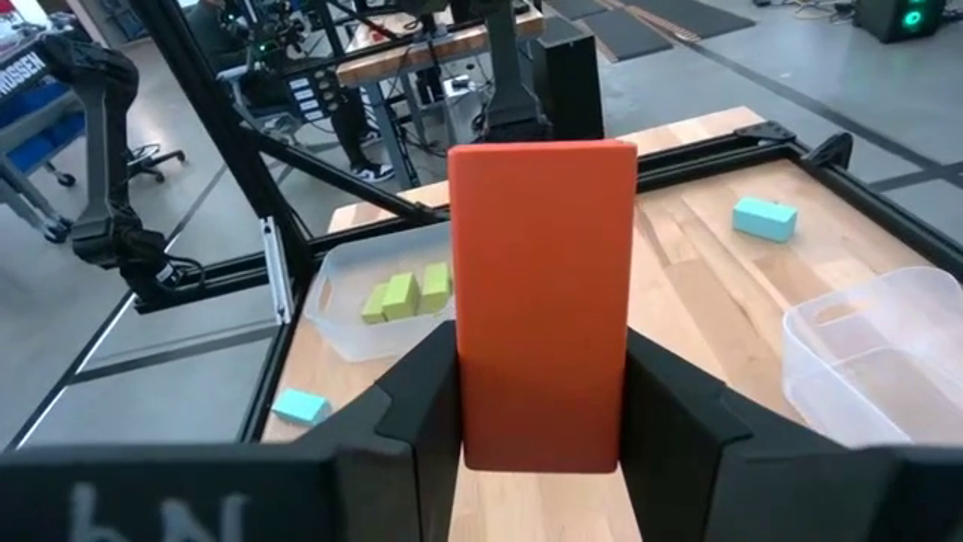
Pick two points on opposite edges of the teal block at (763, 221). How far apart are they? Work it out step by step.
Physical span ≈ 4.2 cm
Edge pixels: (760, 237), (768, 201)
Span in the image = √((768 - 760)² + (237 - 201)²) = 37 px
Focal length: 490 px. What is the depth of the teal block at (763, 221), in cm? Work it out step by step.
Depth = focal length · physical span / span in the image = 490 · 4.2 / 37 = 55.6 cm
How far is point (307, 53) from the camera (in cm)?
218.2
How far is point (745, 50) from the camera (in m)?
3.175
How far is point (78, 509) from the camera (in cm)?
3.4
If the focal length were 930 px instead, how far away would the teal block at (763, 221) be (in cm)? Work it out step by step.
Depth = focal length · physical span / span in the image = 930 · 4.2 / 37 = 105.6 cm
